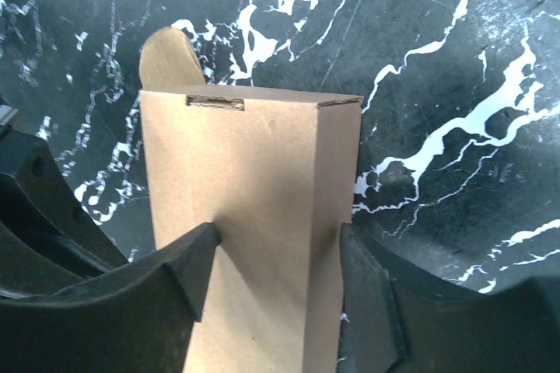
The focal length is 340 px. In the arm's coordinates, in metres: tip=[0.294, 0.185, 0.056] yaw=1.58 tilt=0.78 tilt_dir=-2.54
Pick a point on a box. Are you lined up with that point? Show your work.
Box: at (252, 148)
Spot straight below the gripper: (275, 229)
Offset right in the picture ≈ 0.001 m
Offset up in the picture ≈ 0.038 m
Picture right, in the arm's axes = (cos(yaw), sin(yaw)) = (cos(1.58), sin(1.58)) = (-0.009, 1.000)
Picture up, in the arm's axes = (-sin(yaw), cos(yaw)) = (-1.000, -0.009)
Move = offset right × picture right + offset up × picture up = 0.001 × (-0.009, 1.000) + 0.038 × (-1.000, -0.009) = (-0.038, 0.001) m
New position = tip + move = (0.294, 0.185) + (-0.038, 0.001) = (0.256, 0.186) m
Distance to move = √((-0.038)² + 0.001²) = 0.038 m
Lined up (within 0.02 m)? 0.038 ≥ 0.02, so no
